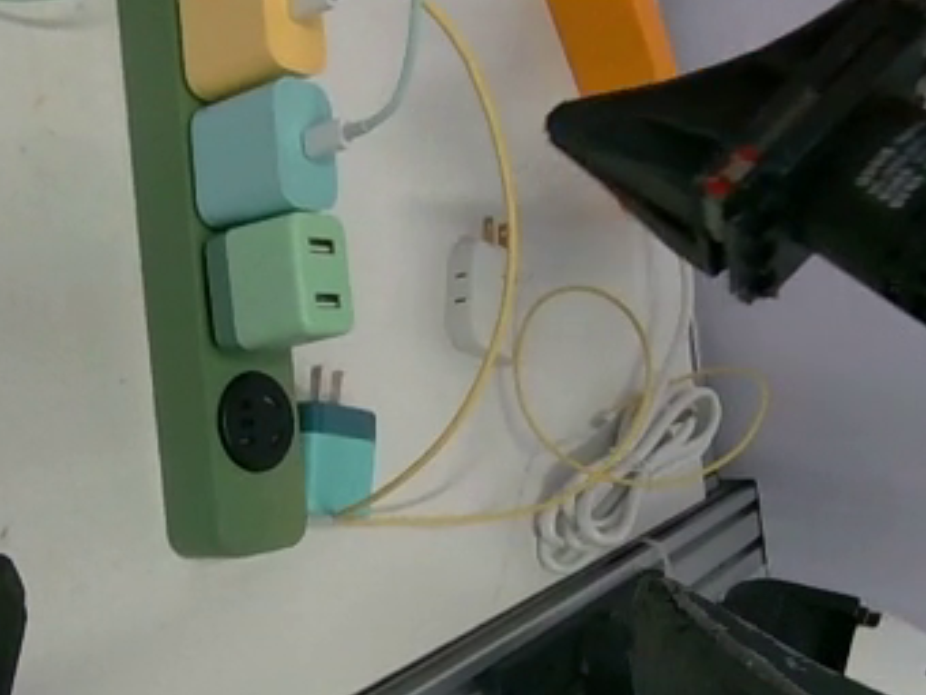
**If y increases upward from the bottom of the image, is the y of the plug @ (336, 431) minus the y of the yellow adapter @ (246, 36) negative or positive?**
Negative

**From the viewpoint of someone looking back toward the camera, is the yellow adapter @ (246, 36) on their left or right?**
Right

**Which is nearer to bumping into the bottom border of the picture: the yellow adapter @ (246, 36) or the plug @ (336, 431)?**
The plug

